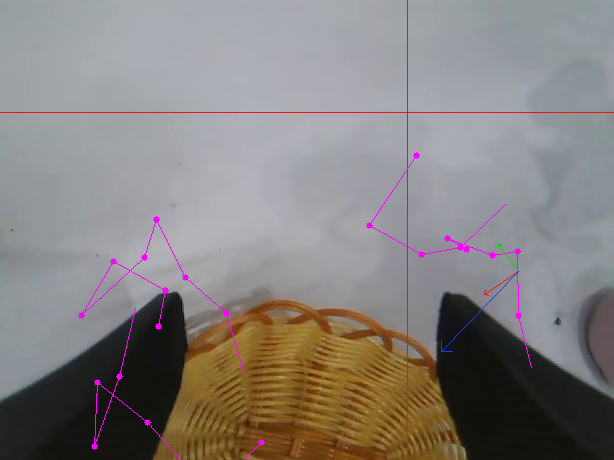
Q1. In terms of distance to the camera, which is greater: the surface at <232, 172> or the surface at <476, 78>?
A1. The surface at <476, 78>.

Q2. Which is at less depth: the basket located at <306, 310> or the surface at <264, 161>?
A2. The basket located at <306, 310>.

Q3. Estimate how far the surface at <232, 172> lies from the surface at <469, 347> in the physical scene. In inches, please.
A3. 7 in.

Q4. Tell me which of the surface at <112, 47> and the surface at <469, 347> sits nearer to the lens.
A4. The surface at <469, 347>.

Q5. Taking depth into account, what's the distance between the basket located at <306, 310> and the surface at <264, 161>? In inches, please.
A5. 4 in.

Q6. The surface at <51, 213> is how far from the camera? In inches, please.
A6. 9 in.

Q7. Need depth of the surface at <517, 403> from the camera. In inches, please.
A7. 3 in.

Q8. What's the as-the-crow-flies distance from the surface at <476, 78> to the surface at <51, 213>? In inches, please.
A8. 11 in.

